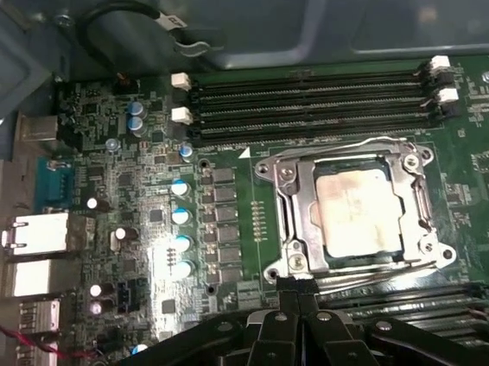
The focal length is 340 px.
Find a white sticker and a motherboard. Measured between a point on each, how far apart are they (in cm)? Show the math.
White sticker: pixel (169, 22), depth: about 16.5 cm
Motherboard: pixel (392, 182), depth: about 18.7 cm
Gap in the image plane: about 14.0 cm
Depth gap = 18.7 - 16.5 = 2.2 cm
Distance = sqrt(gap in the image plane^2 + depth gap^2) = sqrt(14.0^2 + 2.2^2) = 14.2 cm
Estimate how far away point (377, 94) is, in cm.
20.4
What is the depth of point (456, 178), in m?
0.197
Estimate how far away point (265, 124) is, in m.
0.199
